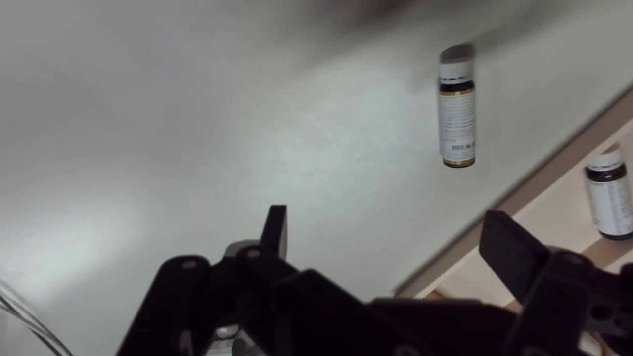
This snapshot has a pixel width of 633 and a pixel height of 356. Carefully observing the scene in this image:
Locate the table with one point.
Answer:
(197,98)

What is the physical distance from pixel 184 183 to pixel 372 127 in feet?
0.593

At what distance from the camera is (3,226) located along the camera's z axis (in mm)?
388

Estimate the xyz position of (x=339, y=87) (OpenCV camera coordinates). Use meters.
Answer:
(0.017, -0.072, 0.285)

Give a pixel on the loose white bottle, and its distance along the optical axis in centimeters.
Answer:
(457, 126), 27.1 centimeters

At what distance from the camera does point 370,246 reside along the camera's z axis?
0.347m

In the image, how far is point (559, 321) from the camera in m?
0.080

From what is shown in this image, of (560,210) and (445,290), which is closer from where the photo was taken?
(560,210)

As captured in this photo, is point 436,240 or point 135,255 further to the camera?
point 135,255

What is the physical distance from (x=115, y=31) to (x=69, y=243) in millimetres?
238

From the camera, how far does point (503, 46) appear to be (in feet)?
0.850

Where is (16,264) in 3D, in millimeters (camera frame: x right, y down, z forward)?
(-342, 96, 412)

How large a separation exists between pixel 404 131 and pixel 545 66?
0.355ft

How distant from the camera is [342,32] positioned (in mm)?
267

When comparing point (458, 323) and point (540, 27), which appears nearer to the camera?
point (458, 323)

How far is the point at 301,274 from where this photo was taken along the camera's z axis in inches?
3.84

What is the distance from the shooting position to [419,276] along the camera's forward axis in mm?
350

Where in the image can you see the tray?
[559, 168]

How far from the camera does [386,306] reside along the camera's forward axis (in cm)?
9.4

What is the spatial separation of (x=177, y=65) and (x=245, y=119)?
68 mm
